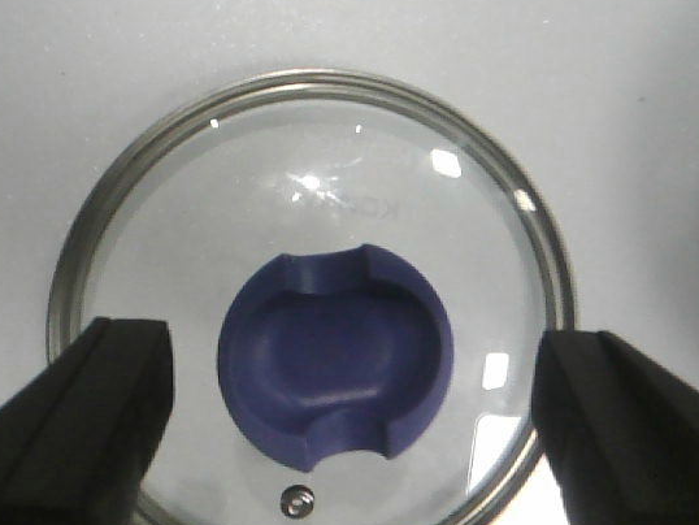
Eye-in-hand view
What depth would a depth sensor at the camera report for pixel 25,5? Report lengths in meters. Tell me briefly. Measured from the camera, pixel 25,5 is 0.208 m away.
Does the gap between the lens and pixel 671,222 exceed 0.1 m? Yes.
Estimate the true distance between pixel 503,48 and pixel 25,5. Report lengths in meters. Tell me briefly. The direct distance between pixel 503,48 and pixel 25,5 works out to 0.162 m.
Camera-to-pixel 276,100 range? Report lengths in meters. Tell me briefly. From the lens, pixel 276,100 is about 0.215 m away.
Tell me: pixel 331,447 or pixel 343,69, which is nearer the camera? Tell me briefly. Comparing how far pixel 331,447 and pixel 343,69 are from the camera, the nearer is pixel 331,447.
